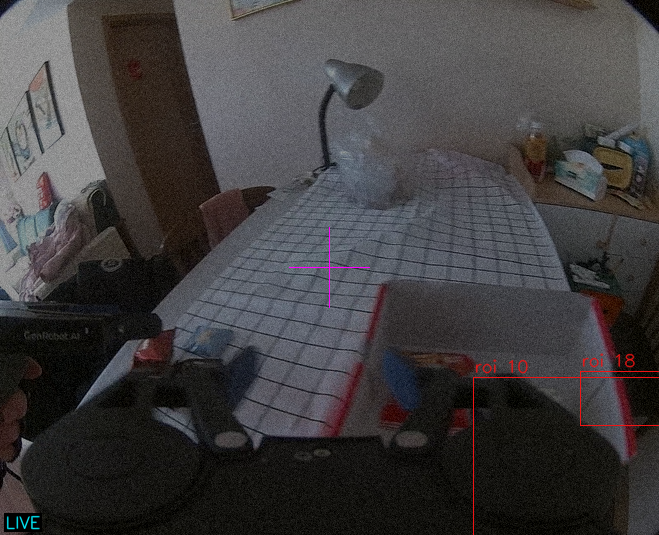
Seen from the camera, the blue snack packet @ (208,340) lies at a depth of 46.2 centimetres.
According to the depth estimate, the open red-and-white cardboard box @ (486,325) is 35.0 centimetres from the camera.
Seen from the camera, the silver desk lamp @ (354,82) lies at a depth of 68.0 centimetres.
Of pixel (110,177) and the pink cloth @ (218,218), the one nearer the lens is the pink cloth @ (218,218).
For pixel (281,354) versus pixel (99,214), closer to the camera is pixel (281,354).
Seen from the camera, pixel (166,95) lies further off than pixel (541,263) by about 154.2 centimetres.
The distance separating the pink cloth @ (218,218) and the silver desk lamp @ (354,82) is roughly 61.5 centimetres.
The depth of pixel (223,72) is 103.5 centimetres.
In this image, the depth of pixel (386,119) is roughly 99.1 centimetres.
